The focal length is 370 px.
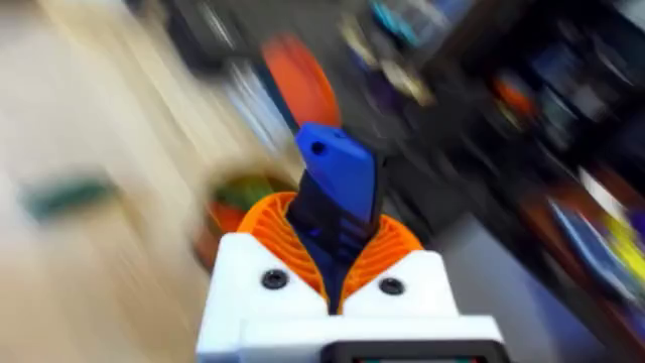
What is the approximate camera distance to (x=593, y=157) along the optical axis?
2.679 m

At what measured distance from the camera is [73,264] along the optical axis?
1.255ft

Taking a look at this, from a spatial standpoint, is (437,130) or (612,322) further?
(437,130)

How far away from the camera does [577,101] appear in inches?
111.21

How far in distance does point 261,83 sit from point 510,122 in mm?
2281

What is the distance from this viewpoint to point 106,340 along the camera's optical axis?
0.355 metres

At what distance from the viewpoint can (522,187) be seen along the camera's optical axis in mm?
2150

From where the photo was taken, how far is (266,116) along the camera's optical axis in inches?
26.82

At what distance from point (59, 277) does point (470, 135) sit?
2.056 meters

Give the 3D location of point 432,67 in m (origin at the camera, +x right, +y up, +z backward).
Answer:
(0.915, 0.946, -3.175)

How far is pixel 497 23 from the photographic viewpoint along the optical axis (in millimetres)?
2973

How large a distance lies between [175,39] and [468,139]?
66.94 inches

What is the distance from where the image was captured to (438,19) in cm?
303.9

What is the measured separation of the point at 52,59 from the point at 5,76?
7.5 cm

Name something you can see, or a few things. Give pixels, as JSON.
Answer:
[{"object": "screwdriver", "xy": [337, 197]}]

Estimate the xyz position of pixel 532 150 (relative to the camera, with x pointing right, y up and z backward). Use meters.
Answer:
(1.335, 0.169, -2.385)

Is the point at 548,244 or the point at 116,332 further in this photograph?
the point at 548,244
